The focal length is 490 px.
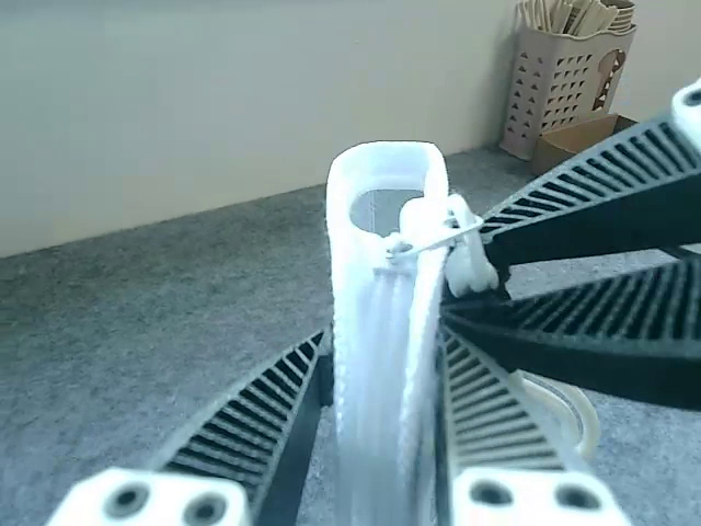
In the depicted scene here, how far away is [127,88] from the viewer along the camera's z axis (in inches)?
18.89

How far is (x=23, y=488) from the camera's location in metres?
0.30

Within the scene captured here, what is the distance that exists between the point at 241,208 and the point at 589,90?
0.52 metres

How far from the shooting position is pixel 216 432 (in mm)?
95

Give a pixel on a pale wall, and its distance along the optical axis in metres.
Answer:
[164,109], 0.507 metres

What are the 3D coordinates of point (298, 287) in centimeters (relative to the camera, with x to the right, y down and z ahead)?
(-4.7, 2.5, 46.2)

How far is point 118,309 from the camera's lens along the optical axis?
1.424 ft

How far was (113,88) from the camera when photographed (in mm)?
473

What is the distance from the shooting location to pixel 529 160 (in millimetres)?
724

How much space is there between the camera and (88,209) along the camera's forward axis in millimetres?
515

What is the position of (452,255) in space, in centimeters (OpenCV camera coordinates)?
(2.9, -0.2, 13.8)

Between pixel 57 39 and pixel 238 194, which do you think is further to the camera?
pixel 238 194

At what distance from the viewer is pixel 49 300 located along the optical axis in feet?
1.45

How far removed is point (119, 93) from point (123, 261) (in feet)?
0.53

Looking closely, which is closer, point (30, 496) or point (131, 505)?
point (131, 505)

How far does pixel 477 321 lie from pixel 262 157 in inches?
19.55

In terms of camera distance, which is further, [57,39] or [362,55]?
[362,55]
